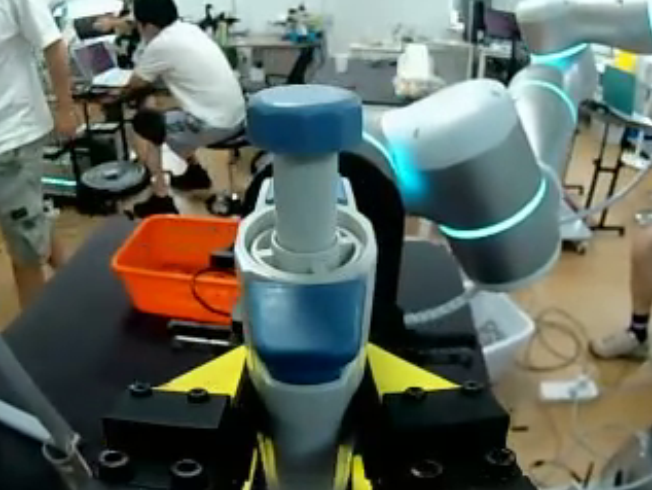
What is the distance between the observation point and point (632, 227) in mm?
2384

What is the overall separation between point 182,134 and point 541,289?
77.31 inches

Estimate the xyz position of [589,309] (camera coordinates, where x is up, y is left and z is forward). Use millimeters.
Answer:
(-335, -1206, 1740)

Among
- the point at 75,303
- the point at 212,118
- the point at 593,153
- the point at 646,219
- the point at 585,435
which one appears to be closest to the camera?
the point at 75,303

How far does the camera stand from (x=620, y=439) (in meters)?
1.136

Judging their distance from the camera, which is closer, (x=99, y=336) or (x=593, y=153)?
(x=99, y=336)

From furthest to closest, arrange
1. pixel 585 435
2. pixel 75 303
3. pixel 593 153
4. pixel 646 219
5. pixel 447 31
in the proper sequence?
pixel 447 31, pixel 593 153, pixel 646 219, pixel 585 435, pixel 75 303

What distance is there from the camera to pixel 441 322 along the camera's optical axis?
0.616m

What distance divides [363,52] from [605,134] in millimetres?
1987

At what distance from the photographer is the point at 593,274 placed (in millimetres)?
1965

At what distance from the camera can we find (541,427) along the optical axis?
1241mm

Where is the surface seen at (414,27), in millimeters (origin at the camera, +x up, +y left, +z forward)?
(2537, -1086, 4648)

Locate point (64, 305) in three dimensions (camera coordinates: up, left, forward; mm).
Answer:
(-108, 406, 597)

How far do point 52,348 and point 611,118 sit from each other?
2.564 metres

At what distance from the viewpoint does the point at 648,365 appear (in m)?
1.403

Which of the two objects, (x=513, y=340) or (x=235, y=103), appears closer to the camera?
(x=513, y=340)

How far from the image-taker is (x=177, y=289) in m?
0.563

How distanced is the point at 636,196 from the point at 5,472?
376.2 cm

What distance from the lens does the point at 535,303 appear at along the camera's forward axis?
1794 mm

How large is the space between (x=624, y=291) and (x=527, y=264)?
2.035 m

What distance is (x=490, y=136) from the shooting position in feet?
0.930

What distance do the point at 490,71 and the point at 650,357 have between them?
12.771 ft

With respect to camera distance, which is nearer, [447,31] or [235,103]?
[235,103]
